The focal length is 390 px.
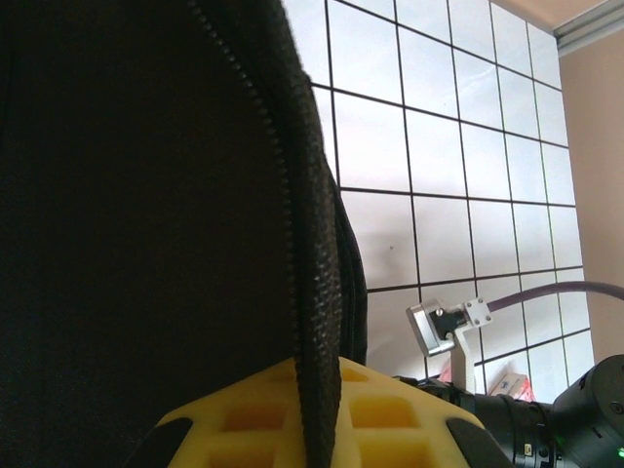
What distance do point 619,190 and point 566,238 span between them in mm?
153

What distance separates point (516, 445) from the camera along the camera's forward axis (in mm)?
255

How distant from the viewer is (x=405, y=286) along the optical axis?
405mm

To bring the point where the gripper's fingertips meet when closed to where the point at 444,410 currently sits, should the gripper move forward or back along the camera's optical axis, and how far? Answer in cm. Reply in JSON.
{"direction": "back", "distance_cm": 2.7}

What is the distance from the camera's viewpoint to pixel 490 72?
1.774ft

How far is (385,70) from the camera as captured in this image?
424mm

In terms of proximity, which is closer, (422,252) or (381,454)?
(381,454)

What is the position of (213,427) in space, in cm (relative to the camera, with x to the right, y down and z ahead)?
(-1.6, 3.1, 6.2)

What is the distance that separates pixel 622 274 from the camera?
65.2 centimetres

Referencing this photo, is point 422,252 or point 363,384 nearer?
point 363,384

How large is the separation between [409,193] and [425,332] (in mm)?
178

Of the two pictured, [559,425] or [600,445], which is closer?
[600,445]

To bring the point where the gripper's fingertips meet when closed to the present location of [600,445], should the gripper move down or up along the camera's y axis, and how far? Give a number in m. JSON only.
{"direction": "down", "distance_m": 0.083}

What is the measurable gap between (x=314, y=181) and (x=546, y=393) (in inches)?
24.41

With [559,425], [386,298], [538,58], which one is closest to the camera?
[559,425]

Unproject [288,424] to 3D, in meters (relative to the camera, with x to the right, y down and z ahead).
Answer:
(-0.004, 0.031, 0.063)

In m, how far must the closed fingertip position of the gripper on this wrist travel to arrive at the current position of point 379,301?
0.30

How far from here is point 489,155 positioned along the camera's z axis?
516 mm

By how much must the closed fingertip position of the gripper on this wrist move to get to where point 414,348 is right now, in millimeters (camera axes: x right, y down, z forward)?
(108, 84, 310)

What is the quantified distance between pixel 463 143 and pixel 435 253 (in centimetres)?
15.6

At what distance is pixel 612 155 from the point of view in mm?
664

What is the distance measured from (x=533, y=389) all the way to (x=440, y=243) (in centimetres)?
26.0

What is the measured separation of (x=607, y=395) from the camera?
21.5cm

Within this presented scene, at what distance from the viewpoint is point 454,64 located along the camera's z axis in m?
0.49

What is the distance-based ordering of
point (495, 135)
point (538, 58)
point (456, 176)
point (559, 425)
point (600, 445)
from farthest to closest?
point (538, 58), point (495, 135), point (456, 176), point (559, 425), point (600, 445)

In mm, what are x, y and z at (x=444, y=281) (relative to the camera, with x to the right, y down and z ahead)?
(153, 51, 440)

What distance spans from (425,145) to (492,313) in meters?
0.23
